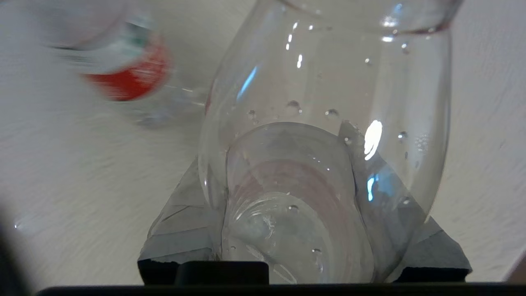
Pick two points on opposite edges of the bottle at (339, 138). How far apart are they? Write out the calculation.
Physical size ≈ 23.0 cm
Edges: (203, 126), (446, 149)
Apparent size = √((446 - 203)² + (149 - 126)²) = 244 px
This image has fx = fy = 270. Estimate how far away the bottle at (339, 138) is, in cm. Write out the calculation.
Depth = focal length × physical size / apparent size = 270 × 23.0 / 244 = 25.5 cm
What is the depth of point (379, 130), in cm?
25.7
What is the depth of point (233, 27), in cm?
30.4
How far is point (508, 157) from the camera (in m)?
0.234
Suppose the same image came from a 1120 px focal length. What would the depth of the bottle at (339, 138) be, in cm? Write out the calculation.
Depth = focal length × physical size / apparent size = 1120 × 23.0 / 244 = 105.6 cm
